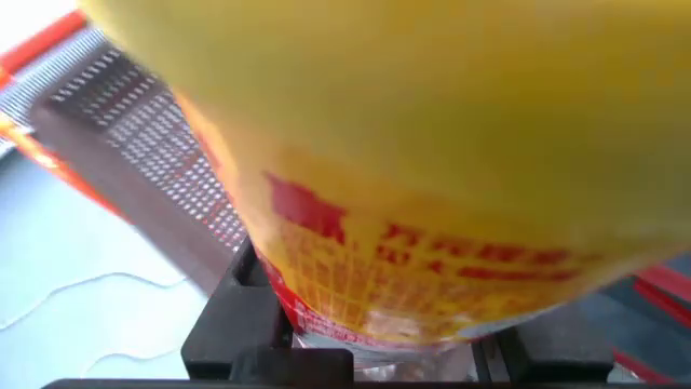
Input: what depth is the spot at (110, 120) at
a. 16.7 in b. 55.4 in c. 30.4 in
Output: a.
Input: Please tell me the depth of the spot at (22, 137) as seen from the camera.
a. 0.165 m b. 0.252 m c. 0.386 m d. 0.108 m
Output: c.
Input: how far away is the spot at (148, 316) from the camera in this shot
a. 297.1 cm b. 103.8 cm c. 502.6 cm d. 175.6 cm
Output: b.
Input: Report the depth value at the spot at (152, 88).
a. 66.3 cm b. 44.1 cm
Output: b.
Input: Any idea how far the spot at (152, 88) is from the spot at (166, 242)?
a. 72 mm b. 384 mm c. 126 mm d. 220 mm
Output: d.
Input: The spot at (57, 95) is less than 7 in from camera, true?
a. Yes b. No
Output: b.
